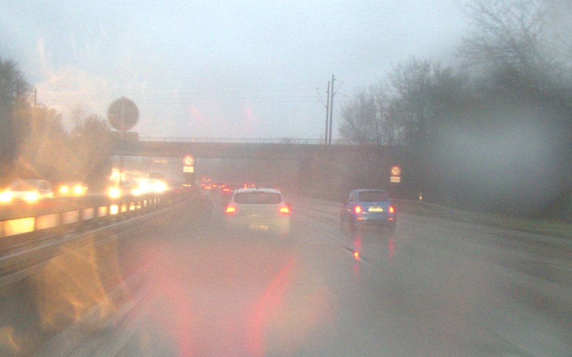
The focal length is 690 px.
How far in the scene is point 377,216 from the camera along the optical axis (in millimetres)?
23512

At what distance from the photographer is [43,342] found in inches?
251

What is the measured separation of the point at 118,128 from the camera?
53.4 feet

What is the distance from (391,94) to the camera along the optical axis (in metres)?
50.4

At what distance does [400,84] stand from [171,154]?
17.2m

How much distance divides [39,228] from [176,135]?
4077cm

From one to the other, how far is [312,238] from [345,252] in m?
7.48

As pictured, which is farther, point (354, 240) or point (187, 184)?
point (187, 184)

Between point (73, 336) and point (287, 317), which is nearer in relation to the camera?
point (73, 336)

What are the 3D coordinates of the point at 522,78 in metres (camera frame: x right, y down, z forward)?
(7.81, -3.15, 23.01)

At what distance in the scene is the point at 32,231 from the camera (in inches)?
370

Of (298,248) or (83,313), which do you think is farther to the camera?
(298,248)

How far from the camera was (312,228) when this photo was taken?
16.3 metres

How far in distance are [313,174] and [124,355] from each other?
1045 cm

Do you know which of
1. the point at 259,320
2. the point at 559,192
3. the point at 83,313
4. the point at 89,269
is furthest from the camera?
the point at 559,192

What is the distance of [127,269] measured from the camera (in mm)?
12118

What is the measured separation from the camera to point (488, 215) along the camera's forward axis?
126 ft

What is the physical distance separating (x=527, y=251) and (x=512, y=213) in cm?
1564

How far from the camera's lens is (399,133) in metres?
50.4

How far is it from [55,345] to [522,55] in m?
19.9

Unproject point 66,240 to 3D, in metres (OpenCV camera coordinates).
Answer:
(-3.43, 0.93, 10.73)

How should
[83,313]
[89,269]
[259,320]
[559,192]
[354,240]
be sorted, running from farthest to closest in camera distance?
[354,240]
[559,192]
[259,320]
[89,269]
[83,313]

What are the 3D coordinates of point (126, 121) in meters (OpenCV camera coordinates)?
(-3.77, -1.29, 16.35)
